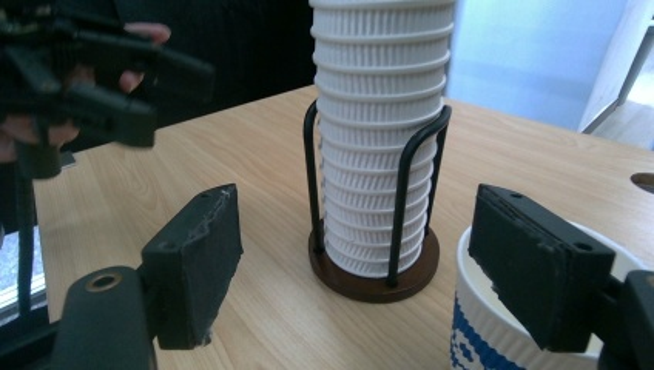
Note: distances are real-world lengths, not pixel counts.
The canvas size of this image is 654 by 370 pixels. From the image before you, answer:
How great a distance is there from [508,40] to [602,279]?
189.1 centimetres

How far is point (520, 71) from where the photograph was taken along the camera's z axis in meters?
1.620

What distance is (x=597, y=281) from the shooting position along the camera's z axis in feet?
0.201

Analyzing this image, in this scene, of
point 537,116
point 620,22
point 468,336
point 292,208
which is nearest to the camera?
point 468,336

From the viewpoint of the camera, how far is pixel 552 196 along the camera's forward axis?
0.337 metres

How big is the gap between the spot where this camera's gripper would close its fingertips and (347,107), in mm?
85

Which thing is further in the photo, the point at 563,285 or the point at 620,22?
the point at 620,22

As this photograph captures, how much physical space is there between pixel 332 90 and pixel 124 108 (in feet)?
0.338

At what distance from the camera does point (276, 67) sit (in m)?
1.416

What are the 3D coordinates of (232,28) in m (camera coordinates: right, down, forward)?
(-0.347, -0.576, 1.232)

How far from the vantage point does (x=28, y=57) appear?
0.168 meters

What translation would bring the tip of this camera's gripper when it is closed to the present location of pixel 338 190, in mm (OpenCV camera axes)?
(-1, -3, 106)

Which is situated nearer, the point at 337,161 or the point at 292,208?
the point at 337,161

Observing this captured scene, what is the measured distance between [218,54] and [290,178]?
1.038 meters

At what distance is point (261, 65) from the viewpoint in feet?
4.489

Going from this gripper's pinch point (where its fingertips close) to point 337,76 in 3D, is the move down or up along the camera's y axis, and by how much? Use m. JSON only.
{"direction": "up", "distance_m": 0.064}

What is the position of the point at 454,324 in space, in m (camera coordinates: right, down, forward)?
(0.066, 0.072, 0.171)

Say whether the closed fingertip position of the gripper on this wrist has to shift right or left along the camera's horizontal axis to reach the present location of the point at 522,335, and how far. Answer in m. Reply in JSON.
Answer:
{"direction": "right", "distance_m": 0.064}

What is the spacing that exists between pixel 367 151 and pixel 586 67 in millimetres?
1710

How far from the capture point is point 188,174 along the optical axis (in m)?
0.410

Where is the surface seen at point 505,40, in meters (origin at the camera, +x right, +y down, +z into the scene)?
(0.868, -0.698, 1.617)

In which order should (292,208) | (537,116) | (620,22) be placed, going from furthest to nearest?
(537,116) → (620,22) → (292,208)

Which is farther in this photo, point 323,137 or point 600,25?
point 600,25

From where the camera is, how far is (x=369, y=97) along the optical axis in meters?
0.174

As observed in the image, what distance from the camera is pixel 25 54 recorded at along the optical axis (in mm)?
170

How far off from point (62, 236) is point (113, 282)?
13.55 inches

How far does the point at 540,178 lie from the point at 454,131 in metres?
0.138
